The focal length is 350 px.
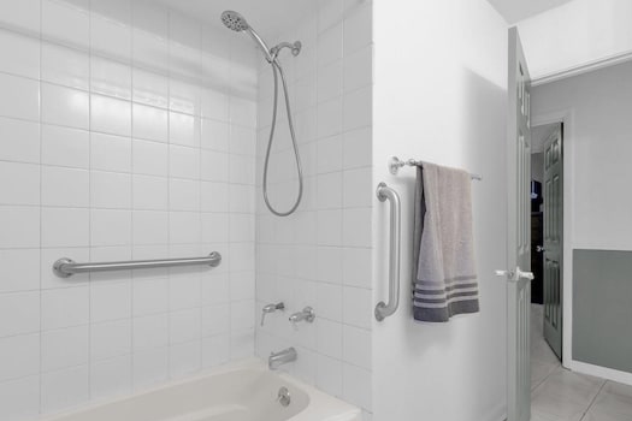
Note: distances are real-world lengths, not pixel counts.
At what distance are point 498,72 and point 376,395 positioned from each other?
1929mm

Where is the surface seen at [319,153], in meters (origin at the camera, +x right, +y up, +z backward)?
(0.01, 0.25, -1.53)

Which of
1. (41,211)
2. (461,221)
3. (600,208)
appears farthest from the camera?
(600,208)

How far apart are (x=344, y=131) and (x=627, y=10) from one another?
174 centimetres

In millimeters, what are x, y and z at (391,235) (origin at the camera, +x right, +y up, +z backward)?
(277, -93, -1282)

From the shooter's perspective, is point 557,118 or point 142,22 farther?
point 557,118

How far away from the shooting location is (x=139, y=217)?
153 cm

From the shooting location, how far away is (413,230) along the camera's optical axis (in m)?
1.48

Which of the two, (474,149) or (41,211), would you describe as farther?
(474,149)

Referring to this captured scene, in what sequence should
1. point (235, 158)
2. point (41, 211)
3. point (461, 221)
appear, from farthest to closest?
point (235, 158), point (461, 221), point (41, 211)

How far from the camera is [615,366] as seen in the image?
261 centimetres

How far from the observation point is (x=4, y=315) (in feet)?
3.98

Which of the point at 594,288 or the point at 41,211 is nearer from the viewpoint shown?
the point at 41,211

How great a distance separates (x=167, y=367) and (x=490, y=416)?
180 centimetres

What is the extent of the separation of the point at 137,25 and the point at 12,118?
0.66m

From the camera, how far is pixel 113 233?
4.80 feet

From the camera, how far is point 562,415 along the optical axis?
2.12 metres

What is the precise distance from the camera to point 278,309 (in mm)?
1687

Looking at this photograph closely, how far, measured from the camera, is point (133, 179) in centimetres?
153

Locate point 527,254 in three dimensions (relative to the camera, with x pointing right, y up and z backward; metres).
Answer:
(1.21, -0.26, -2.01)

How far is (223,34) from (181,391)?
5.83 ft

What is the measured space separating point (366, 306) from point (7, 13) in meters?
1.70

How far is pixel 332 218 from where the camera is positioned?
1454 mm
